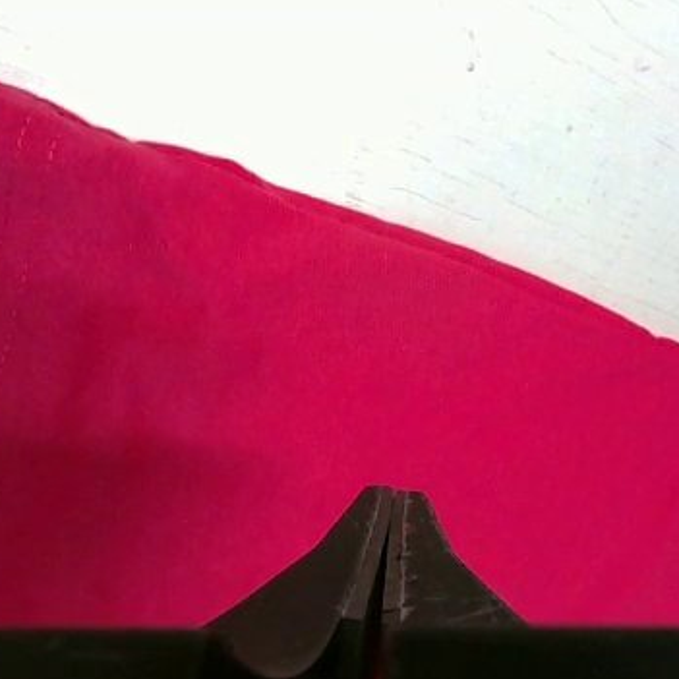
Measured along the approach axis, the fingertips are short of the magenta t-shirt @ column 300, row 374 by 0.078 m.
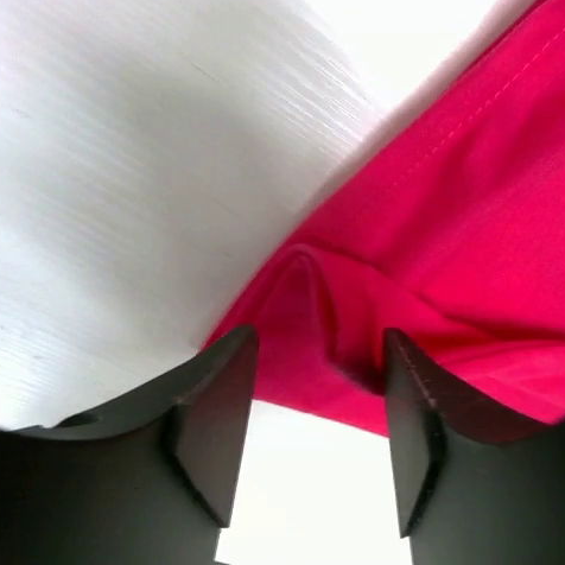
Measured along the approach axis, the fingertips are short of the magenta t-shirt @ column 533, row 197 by 0.042 m.
